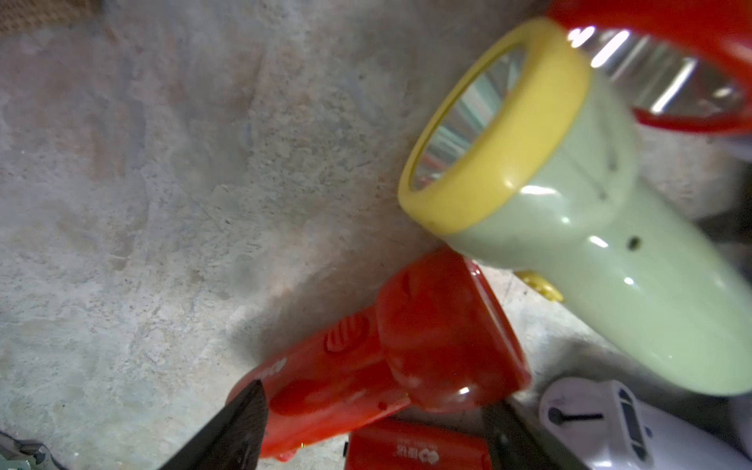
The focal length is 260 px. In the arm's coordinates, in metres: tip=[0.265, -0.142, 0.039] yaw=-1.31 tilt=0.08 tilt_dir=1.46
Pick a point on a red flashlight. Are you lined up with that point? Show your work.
Red flashlight: pixel (390, 357)
Spot straight below the gripper: (371, 388)
Offset right in the picture ~ 0.007 m
Offset up in the picture ~ 0.017 m
Picture right, in the arm's axes = (cos(yaw), sin(yaw)) = (cos(-1.31), sin(-1.31)) = (0.258, -0.966)
Picture up, in the arm's axes = (-sin(yaw), cos(yaw)) = (0.966, 0.258)
Move = offset right * picture right + offset up * picture up = 0.007 * (0.258, -0.966) + 0.017 * (0.966, 0.258) = (0.018, -0.002) m
Goal = tip + move = (0.265, -0.142) + (0.018, -0.002) = (0.283, -0.144) m
Distance to move = sqrt(0.018**2 + (-0.002)**2) = 0.018 m
Lined up (within 0.02 m)? 0.018 < 0.02, so yes
